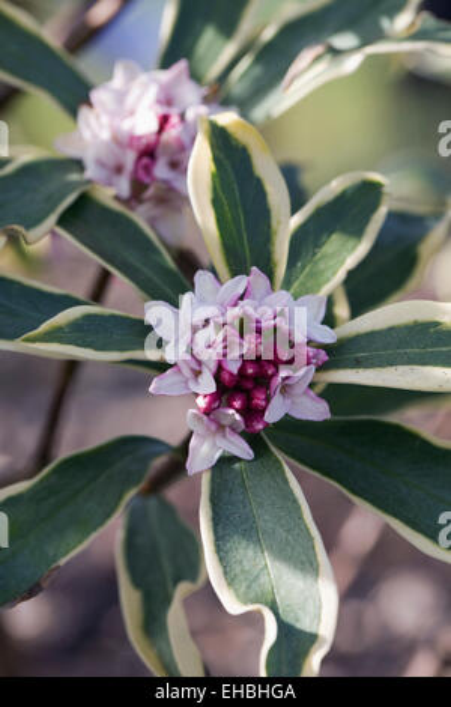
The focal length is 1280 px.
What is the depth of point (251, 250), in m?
0.262
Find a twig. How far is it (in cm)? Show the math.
Position in the image: (63, 388)
Opposite edges: (32, 476), (104, 268)
Apparent span = sqrt((104 - 32)^2 + (476 - 268)^2) = 220 px
Actual span ≈ 6.0 cm
Distance = focal length * actual span / apparent span = 1280 * 6.0 / 220 = 34.9 cm
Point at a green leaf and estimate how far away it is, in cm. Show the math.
Position in the image: (269, 558)
Opposite edges: (233, 459), (308, 673)
Apparent span = sqrt((308 - 233)^2 + (673 - 459)^2) = 227 px
Actual span ≈ 4.2 cm
Distance = focal length * actual span / apparent span = 1280 * 4.2 / 227 = 23.7 cm
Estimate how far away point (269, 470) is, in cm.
25.1
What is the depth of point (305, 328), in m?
0.240
